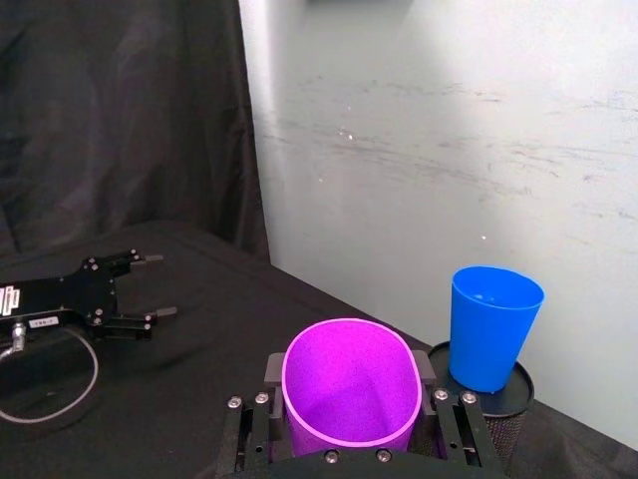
What is the true 3D distance from the point at (374, 338) to the purple cup at (349, 384)?
approximately 2.5 centimetres

Does the point at (359, 164) fall at a range of less than 50 centimetres from the camera?
no

At which pixel can you see the blue cup, and how far away, in centimeters?
(490, 324), 26.7 centimetres

